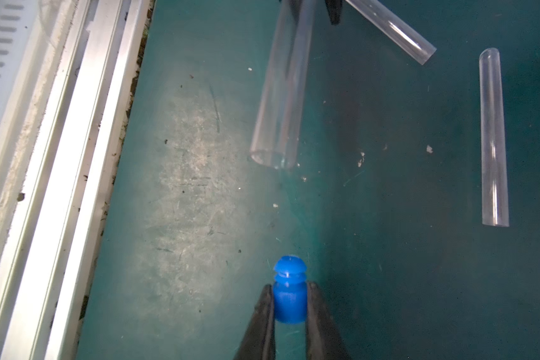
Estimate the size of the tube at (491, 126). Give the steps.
Real span ≈ 15.8 cm
Endpoints: (489, 48), (495, 225)
Span in the image = √((495 - 489)² + (225 - 48)²) = 177 px
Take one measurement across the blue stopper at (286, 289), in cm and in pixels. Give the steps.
Real span ≈ 1.4 cm
Endpoints: (273, 290), (306, 289)
Span in the image = √((306 - 273)² + (290 - 289)²) = 33 px
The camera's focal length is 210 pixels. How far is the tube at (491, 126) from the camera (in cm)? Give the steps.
Depth = focal length · real span / span in the image = 210 · 15.8 / 177 = 18.7 cm
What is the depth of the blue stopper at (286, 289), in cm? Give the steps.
Depth = focal length · real span / span in the image = 210 · 1.4 / 33 = 8.9 cm
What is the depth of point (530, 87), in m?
0.201
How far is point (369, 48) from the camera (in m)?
0.204
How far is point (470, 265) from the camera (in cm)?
16.9
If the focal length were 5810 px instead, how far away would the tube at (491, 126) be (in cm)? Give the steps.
Depth = focal length · real span / span in the image = 5810 · 15.8 / 177 = 518.6 cm
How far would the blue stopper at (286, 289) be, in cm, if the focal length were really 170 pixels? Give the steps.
Depth = focal length · real span / span in the image = 170 · 1.4 / 33 = 7.2 cm
